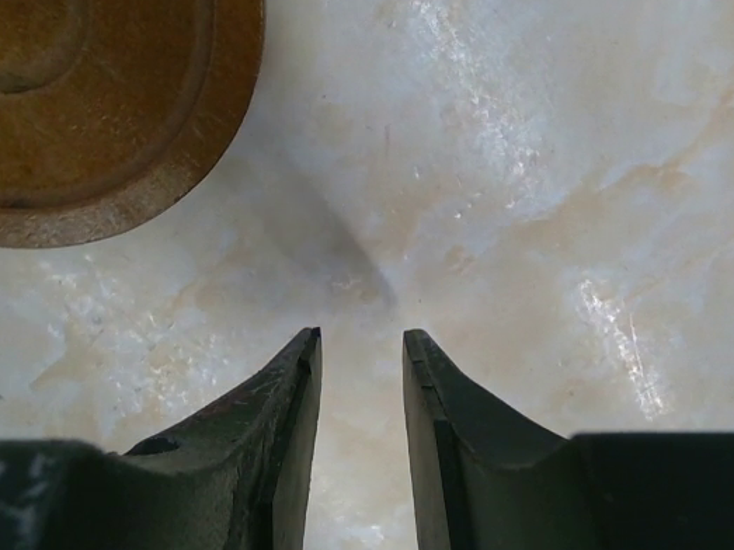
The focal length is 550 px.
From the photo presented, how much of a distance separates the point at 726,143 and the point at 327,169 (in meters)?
0.111

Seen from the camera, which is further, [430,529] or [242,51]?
[242,51]

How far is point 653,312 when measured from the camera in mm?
175

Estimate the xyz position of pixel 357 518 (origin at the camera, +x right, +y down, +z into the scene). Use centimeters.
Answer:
(-0.4, 9.0, 20.5)

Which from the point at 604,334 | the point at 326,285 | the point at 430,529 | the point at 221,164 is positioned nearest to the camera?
the point at 430,529

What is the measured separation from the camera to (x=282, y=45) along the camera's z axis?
12.4cm

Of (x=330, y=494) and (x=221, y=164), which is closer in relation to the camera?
(x=221, y=164)

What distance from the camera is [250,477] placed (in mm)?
66

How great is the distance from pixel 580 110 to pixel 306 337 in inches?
3.57

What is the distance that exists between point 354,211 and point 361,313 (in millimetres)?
32

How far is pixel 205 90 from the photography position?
11.7 centimetres

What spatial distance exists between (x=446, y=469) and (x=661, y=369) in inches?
5.79

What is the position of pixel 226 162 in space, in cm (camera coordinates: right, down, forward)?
(-3.4, -2.8, 13.5)

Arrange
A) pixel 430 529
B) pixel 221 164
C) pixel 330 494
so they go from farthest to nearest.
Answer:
pixel 330 494
pixel 221 164
pixel 430 529

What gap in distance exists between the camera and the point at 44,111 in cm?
11.6

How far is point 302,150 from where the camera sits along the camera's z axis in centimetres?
13.6

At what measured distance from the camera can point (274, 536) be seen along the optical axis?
80 millimetres

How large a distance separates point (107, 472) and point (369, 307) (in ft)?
0.409

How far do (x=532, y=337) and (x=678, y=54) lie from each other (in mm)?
89

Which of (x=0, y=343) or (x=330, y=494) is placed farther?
(x=330, y=494)

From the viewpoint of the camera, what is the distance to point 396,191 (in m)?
0.144

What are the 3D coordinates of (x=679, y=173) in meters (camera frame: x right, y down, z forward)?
(0.088, -0.029, 0.152)

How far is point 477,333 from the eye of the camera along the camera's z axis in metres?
0.170
